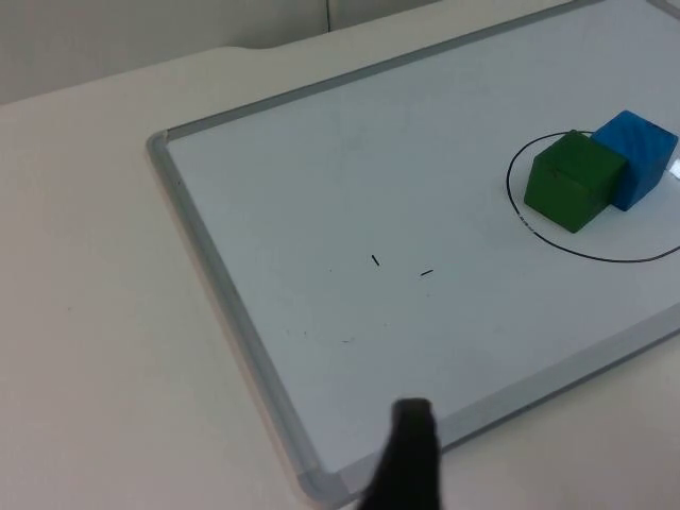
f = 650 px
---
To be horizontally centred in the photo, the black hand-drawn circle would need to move left.
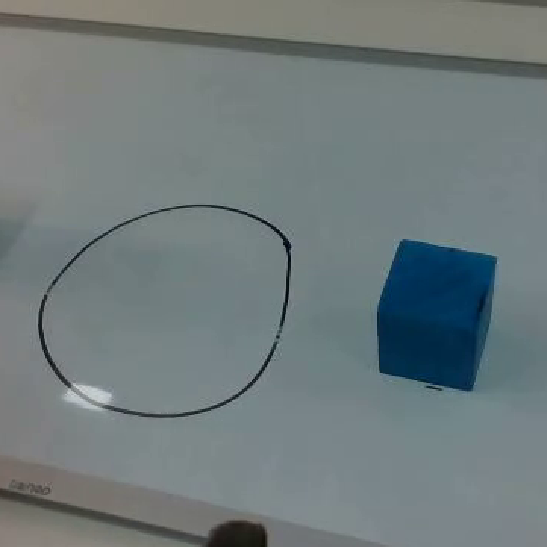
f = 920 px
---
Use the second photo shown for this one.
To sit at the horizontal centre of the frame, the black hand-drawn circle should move right.
